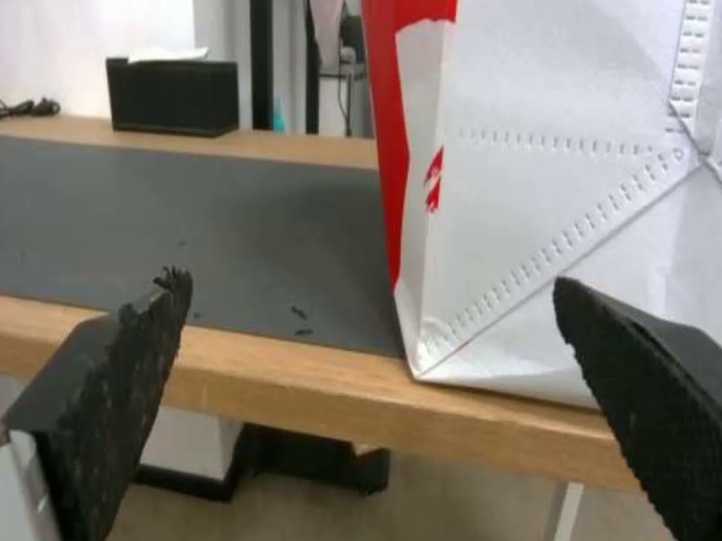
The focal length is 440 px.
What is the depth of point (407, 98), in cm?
22.6
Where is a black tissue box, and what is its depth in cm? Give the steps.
Position in the image: (184, 97)
Opposite edges: (109, 95), (237, 99)
Apparent size = sqrt((237 - 109)^2 + (99 - 95)^2) = 128 px
Actual size ≈ 23.0 cm
Depth = focal length * actual size / apparent size = 440 * 23.0 / 128 = 79.1 cm
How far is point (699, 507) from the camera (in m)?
0.078
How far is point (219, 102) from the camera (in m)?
0.800
